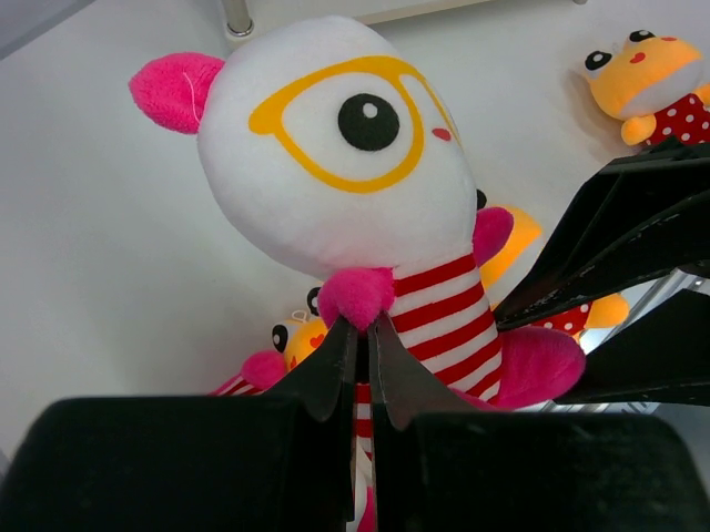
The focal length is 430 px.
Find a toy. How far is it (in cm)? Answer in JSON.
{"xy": [334, 161], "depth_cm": 13.8}
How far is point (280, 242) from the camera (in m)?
0.144
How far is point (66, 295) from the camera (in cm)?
47.5
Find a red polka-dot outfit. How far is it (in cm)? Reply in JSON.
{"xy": [683, 121], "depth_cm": 48.8}
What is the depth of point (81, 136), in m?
0.518
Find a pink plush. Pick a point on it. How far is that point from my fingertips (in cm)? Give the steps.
Where the fingertips would meet: at (363, 322), depth ~ 14.9 cm
Pink plush: at (171, 88), depth ~ 14.3 cm
Forward = object depth - fingertip depth = 14.3 - 14.9 = -0.6 cm
Right of the fingertips ~ -6.4 cm
Down from the fingertips ~ -7.9 cm
Distance = sqrt(forward**2 + right**2 + down**2) = sqrt((-0.6)**2 + (-6.4)**2 + (-7.9)**2) = 10.2 cm
